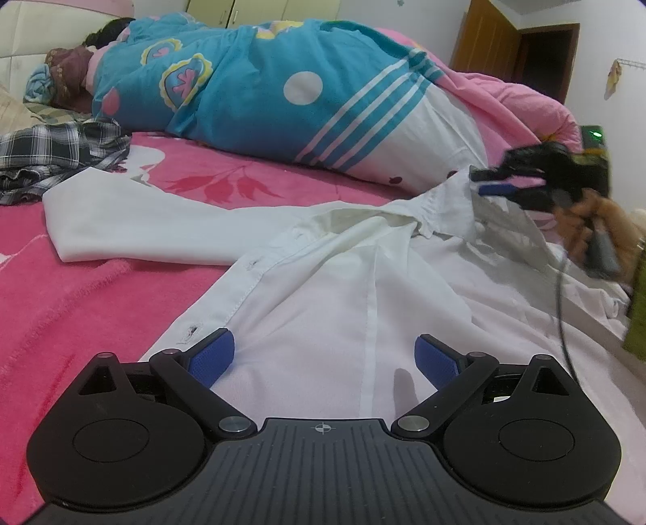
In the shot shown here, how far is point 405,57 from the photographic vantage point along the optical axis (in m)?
0.391

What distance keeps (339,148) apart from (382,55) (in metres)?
0.179

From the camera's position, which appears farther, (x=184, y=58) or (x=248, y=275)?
(x=184, y=58)

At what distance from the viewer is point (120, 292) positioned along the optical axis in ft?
0.465

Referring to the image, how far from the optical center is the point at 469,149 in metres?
0.393

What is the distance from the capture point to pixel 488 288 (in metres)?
0.234

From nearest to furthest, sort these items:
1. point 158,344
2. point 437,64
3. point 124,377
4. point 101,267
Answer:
point 124,377
point 158,344
point 101,267
point 437,64

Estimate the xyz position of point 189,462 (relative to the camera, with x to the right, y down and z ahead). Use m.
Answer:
(-0.026, 0.039, 0.046)

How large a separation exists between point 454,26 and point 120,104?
2.652 meters

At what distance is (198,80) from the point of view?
1.375 ft

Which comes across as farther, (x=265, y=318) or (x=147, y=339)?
(x=265, y=318)

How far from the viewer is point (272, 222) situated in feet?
0.785

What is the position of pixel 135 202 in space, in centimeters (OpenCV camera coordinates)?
(-13.6, -4.6, 18.5)

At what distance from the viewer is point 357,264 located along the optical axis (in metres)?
0.208

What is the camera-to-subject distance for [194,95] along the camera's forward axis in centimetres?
42.9

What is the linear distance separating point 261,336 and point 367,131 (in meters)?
0.344

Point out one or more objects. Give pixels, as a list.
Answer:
- black cable (559,307)

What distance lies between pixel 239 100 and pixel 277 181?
0.165 meters
